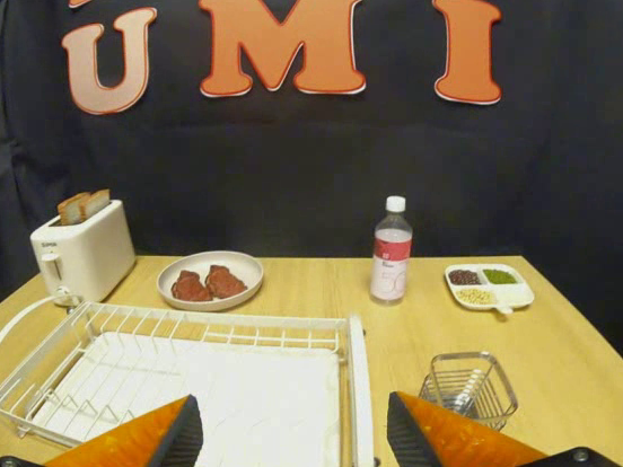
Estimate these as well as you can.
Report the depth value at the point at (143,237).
Maybe 83.9cm.
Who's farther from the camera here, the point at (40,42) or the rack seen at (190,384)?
That would be the point at (40,42).
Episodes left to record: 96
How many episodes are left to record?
There are 96 episodes left to record.
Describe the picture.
A gripper with orange fingers faces a wooden table holding a toaster with bread, a dish of brown food, a bottle, a divided dish, a wire basket and a white rack, with a dark curtain behind.
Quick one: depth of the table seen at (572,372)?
That's 36.8cm.
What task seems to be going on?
Handling food and kitchen items
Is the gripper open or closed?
The gripper is open.
